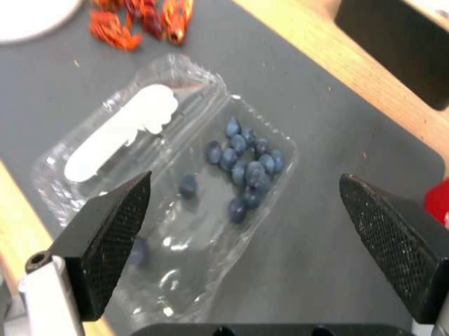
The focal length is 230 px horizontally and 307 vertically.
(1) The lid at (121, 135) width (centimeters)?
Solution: 9.7 cm
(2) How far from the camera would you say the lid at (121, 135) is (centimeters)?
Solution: 23.1 cm
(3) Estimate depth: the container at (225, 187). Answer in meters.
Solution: 0.255 m
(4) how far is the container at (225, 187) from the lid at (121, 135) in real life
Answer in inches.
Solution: 4.6 in
